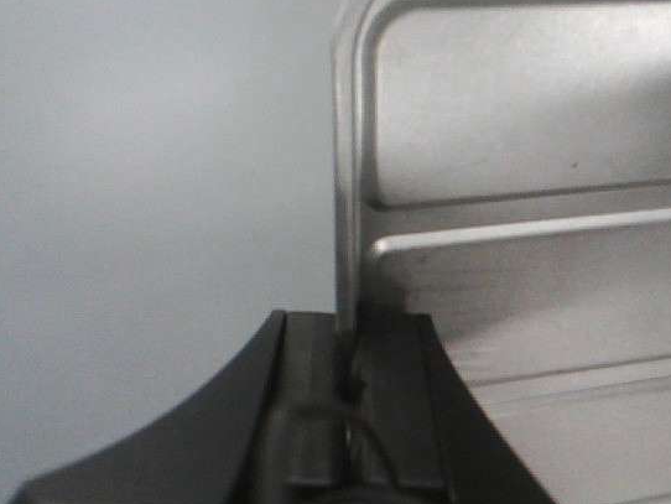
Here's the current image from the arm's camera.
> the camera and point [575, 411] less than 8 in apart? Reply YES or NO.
YES
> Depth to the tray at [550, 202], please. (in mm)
Roughly 109 mm from the viewpoint.
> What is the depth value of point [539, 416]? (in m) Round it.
About 0.13 m.
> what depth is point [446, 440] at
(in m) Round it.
Point [446, 440] sits about 0.08 m away.
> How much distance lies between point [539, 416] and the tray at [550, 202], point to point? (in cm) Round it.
They're about 5 cm apart.
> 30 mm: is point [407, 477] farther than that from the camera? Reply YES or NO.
YES
